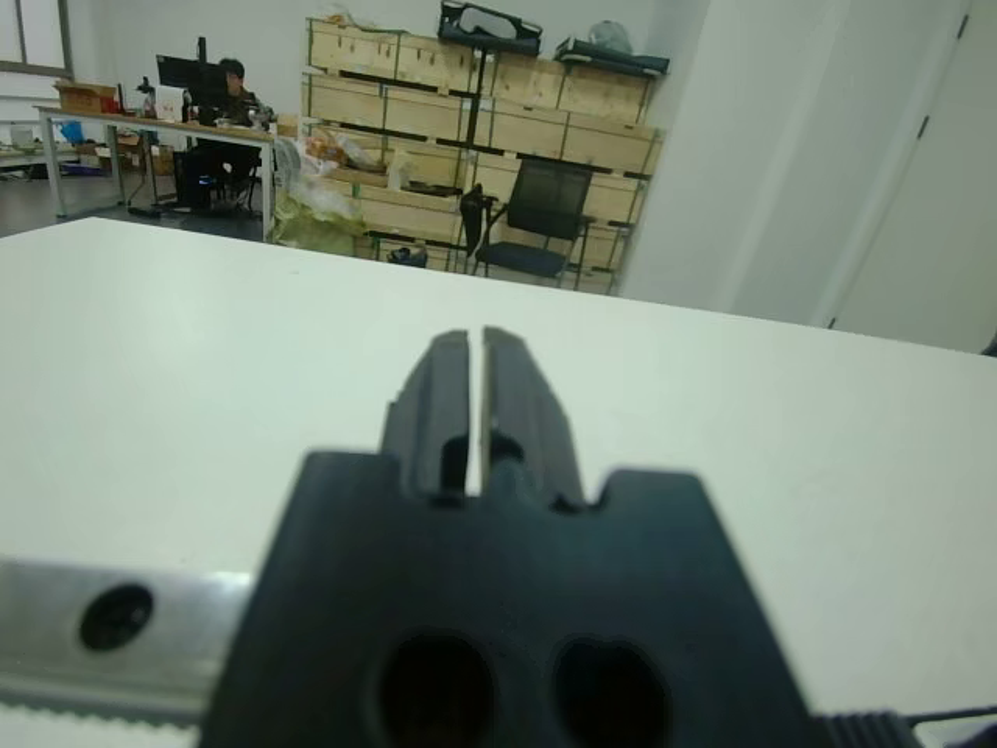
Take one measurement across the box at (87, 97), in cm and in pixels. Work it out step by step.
True span: about 30.7 cm
Endpoints: (60, 94), (115, 101)
Span in the image = sqrt((115 - 60)^2 + (101 - 94)^2) = 55 px
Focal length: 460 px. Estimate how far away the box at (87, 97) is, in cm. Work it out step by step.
Depth = focal length * true span / span in the image = 460 * 30.7 / 55 = 256.8 cm
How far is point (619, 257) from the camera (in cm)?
294.9
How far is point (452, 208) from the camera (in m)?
2.779
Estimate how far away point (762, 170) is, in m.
2.171
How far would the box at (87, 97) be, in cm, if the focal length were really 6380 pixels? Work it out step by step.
Depth = focal length * true span / span in the image = 6380 * 30.7 / 55 = 3561.2 cm
